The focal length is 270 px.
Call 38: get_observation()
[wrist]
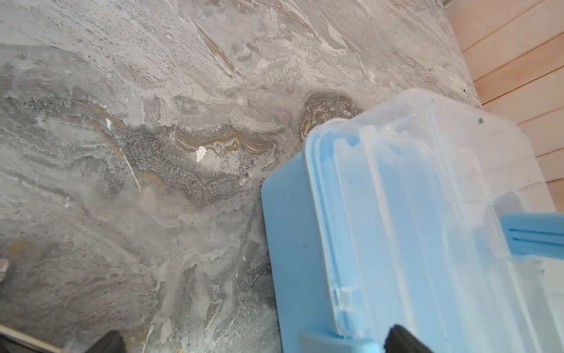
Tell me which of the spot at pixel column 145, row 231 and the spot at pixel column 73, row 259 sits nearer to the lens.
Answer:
the spot at pixel column 73, row 259
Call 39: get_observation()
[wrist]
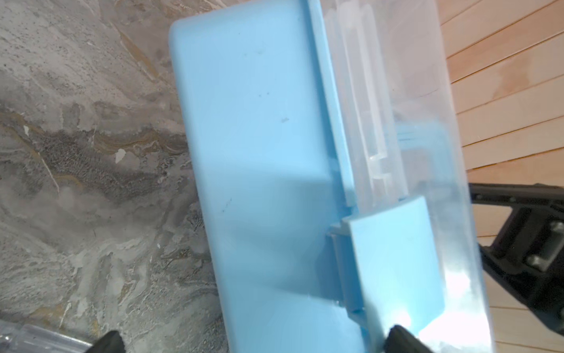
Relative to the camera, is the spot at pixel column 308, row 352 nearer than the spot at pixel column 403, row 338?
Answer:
no
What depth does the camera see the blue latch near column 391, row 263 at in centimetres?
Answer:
10.9 centimetres
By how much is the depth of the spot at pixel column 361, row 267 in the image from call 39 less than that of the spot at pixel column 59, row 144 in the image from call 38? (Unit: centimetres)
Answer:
4.3 centimetres
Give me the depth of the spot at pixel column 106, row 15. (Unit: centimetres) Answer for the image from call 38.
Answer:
18.7 centimetres
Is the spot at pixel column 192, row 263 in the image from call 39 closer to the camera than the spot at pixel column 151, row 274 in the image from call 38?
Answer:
no
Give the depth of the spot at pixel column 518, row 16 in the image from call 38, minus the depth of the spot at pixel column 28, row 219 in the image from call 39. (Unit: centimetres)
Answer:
45.1 centimetres
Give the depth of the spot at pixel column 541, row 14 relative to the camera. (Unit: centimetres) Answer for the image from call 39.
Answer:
56.2 centimetres
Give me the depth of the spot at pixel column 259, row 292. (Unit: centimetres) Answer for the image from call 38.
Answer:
19.0 centimetres
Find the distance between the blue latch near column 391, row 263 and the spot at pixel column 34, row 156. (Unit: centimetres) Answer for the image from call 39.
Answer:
23.7 centimetres
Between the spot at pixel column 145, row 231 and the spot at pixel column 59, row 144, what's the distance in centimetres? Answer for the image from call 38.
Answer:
6.9 centimetres
